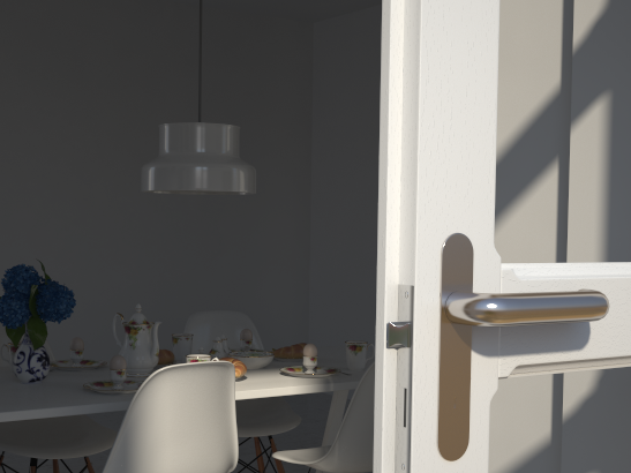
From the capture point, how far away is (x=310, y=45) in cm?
719

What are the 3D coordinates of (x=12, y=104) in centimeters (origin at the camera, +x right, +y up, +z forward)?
(-178, 77, 597)

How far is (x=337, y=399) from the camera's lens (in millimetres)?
3872

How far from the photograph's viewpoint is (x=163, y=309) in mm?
6555

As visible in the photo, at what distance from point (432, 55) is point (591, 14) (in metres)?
0.70

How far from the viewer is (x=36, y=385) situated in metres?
2.98

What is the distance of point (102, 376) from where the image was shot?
318 cm

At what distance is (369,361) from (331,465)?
2.49 ft

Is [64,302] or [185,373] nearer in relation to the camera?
[185,373]

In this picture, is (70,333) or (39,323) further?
(70,333)

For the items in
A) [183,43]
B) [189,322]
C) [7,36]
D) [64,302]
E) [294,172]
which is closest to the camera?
[64,302]

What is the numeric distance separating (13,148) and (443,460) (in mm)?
5392

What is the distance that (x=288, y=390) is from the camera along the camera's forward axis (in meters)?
3.05

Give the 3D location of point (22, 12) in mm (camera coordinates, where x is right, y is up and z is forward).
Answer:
(-1722, 1316, 5995)

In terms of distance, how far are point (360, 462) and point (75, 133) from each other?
3.82 m

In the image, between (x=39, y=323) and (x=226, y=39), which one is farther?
(x=226, y=39)

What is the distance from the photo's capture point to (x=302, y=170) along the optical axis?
7.17 metres

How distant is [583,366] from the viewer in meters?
1.10

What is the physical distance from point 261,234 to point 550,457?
538 cm

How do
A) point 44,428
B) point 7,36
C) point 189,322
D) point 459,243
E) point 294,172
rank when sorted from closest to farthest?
1. point 459,243
2. point 44,428
3. point 189,322
4. point 7,36
5. point 294,172

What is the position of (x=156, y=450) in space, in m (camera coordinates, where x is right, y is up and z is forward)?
(-0.40, -0.54, 2.54)

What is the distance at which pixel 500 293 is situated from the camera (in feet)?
3.13

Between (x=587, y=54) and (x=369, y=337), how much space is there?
5172 millimetres
